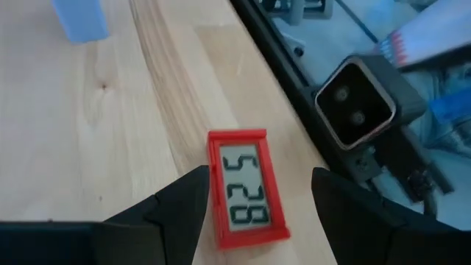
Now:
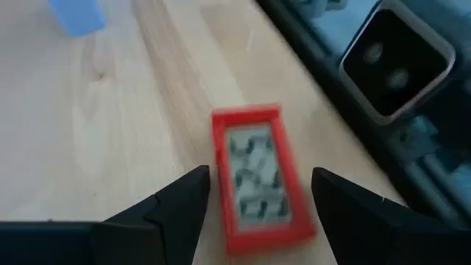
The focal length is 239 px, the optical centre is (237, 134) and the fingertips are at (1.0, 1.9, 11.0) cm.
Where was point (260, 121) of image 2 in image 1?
[249, 142]
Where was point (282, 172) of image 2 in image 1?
[264, 186]
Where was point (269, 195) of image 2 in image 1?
[254, 204]
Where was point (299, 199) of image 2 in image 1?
[277, 208]
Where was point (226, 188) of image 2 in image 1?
[219, 198]
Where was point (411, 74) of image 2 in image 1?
[366, 116]
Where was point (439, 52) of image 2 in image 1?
[387, 104]
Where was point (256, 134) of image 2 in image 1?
[245, 153]
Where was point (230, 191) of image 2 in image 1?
[223, 200]
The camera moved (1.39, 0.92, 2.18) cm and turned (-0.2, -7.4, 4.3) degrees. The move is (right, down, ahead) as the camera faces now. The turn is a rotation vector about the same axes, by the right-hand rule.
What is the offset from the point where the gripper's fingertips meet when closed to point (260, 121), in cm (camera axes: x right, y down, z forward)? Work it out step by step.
In image 1: (249, 142)
Lens distortion: small
Without the rotation = (249, 142) rotated by (0.2, 7.4, -4.3) degrees = (281, 139)
Shift in x = 281 - 260 = 21 px
Pixels from centre = 281 - 237 = 44 px
Depth = (focal length * move right - pixels from centre * move ahead) / shift = (239 * 1.39 - 44 * 2.18) / 21 = (332.21 - 95.92) / 21 = 236.29 / 21 = 11.3 cm
Right of the camera = (x - centre x) * depth / focal length = (260 - 237) * 11.3 / 239 = 1.1 cm
Down from the camera = (y - centre y) * depth / focal length = (121 - 134) * 11.3 / 239 = -0.6 cm
Offset = (right, down, depth) - fingertips = (1.1, -0.6, 11.3) - (1.0, 1.9, 11.0) = (0.1, -2.5, 0.3) cm
Would the fingertips close on that exact spot? no
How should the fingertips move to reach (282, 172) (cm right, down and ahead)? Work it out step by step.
In image 1: (264, 186)
Lens distortion: small
Without the rotation = (264, 186) rotated by (0.2, 7.4, -4.3) degrees = (300, 183)
Shift in x = 300 - 282 = 18 px
Pixels from centre = 300 - 237 = 63 px
Depth = (focal length * move right - pixels from centre * move ahead) / shift = (239 * 1.39 - 63 * 2.18) / 18 = (332.21 - 137.34) / 18 = 194.87 / 18 = 10.8 cm
Right of the camera = (x - centre x) * depth / focal length = (282 - 237) * 10.8 / 239 = 2.0 cm
Down from the camera = (y - centre y) * depth / focal length = (172 - 134) * 10.8 / 239 = 1.7 cm
Offset = (right, down, depth) - fingertips = (2.0, 1.7, 10.8) - (1.0, 1.9, 11.0) = (1.0, -0.2, -0.2) cm
Would the fingertips close on that exact spot? yes
